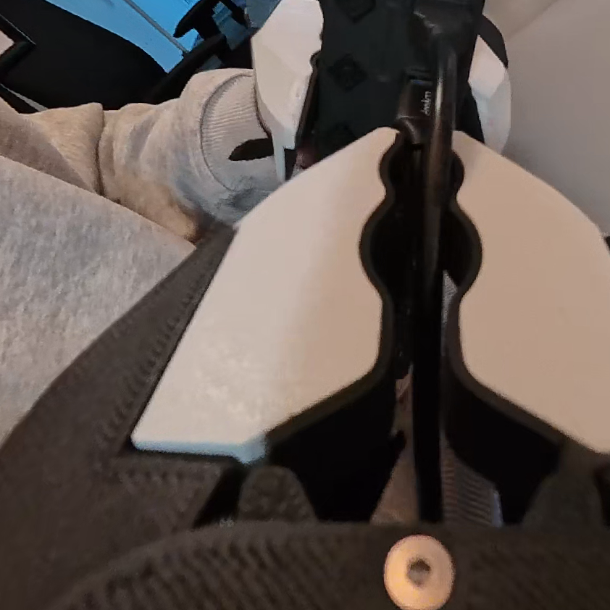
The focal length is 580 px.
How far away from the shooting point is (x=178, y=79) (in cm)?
110.5

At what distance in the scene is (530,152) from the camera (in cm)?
26.2

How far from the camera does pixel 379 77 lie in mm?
163

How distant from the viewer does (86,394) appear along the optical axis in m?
0.080

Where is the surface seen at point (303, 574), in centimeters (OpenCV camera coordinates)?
(0.1, 2.2, 5.8)

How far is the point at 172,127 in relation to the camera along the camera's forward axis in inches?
15.53

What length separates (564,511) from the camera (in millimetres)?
61

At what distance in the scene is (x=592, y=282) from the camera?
0.269 ft

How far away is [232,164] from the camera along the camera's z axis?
36.3 centimetres

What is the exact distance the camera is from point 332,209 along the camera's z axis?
101mm
